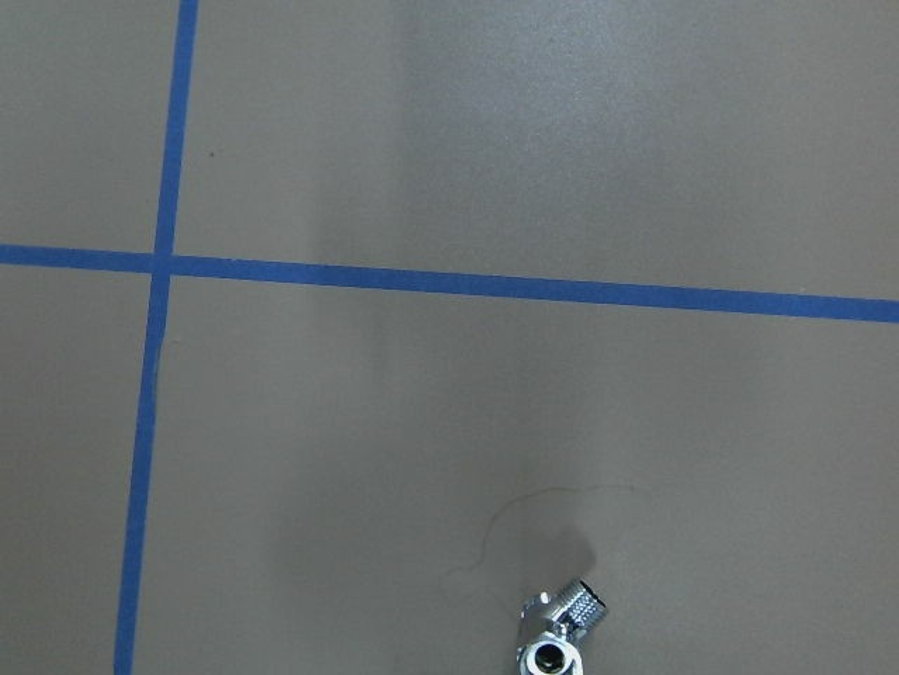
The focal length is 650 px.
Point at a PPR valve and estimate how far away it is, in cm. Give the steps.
Position in the image: (559, 619)
Endpoints: (520, 627), (593, 627)
Span in pixels = 593 - 520 = 73 px
True span ≈ 3.1 cm
Depth = focal length * true span / span in pixels = 650 * 3.1 / 73 = 27.6 cm
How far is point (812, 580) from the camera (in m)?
0.292
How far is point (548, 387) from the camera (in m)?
0.307
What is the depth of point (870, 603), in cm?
28.9
